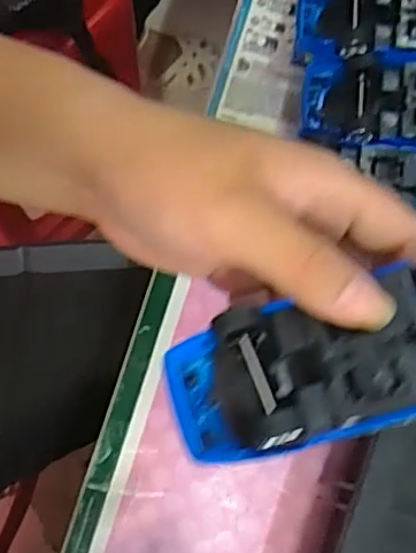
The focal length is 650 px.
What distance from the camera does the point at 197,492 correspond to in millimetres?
371

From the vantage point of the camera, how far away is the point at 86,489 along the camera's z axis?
364mm

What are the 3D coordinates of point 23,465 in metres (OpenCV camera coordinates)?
(-0.160, 0.165, 0.536)

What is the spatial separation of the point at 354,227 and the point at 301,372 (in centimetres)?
5.9

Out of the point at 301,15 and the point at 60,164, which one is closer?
the point at 60,164

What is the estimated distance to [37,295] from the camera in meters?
0.514

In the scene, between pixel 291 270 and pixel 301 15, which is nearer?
pixel 291 270

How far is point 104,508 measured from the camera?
36.3cm

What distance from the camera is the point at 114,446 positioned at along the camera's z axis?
373mm

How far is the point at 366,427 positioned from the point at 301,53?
27.3cm

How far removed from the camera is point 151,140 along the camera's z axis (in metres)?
0.242

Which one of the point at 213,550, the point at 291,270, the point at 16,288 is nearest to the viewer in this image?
the point at 291,270

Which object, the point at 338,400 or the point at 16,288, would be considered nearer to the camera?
the point at 338,400

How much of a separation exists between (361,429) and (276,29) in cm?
31.2

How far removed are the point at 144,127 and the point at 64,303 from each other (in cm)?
30.2

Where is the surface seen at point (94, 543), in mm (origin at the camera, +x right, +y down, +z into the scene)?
(-65, 155, 357)

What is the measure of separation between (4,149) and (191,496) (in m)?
0.221

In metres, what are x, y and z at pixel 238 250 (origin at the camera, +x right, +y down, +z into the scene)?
(0.010, -0.008, 0.227)

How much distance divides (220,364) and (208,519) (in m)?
0.146

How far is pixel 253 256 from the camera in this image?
22.8 cm

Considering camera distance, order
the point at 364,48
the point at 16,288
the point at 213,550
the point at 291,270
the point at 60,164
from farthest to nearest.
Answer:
1. the point at 16,288
2. the point at 364,48
3. the point at 213,550
4. the point at 60,164
5. the point at 291,270

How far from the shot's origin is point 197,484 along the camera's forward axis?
1.222ft

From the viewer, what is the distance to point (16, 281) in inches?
19.98
